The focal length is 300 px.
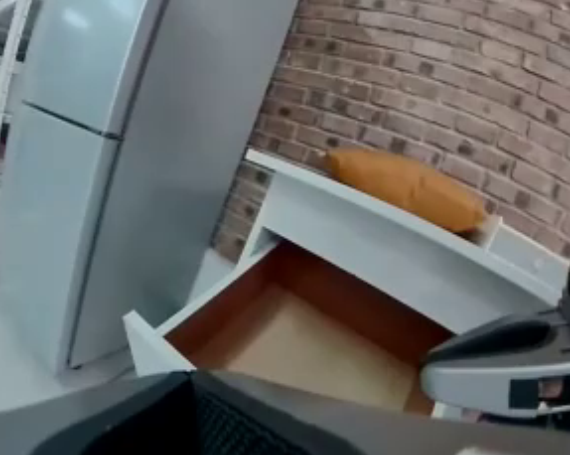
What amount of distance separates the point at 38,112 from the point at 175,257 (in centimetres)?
56.9

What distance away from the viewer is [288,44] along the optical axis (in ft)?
3.129

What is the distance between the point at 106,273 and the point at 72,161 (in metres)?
0.279

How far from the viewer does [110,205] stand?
1.793 feet

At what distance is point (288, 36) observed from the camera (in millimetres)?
951

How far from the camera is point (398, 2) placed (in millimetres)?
819

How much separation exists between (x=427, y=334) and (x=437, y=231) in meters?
0.236

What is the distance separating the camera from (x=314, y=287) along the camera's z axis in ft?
1.667

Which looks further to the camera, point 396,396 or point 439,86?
point 439,86

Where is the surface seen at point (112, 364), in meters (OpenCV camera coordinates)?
(-0.506, 0.431, 0.762)

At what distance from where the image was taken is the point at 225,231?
107.5cm

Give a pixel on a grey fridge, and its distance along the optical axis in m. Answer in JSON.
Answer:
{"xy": [140, 64], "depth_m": 0.465}

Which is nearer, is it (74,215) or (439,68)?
(74,215)

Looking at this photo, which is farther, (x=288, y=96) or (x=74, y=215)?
(x=288, y=96)

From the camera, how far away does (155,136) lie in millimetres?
581

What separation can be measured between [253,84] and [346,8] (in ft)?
1.360

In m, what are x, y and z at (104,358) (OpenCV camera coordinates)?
(-0.535, 0.417, 0.762)

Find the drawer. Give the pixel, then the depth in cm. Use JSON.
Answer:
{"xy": [306, 330], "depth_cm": 46.9}

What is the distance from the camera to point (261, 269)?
0.449 m
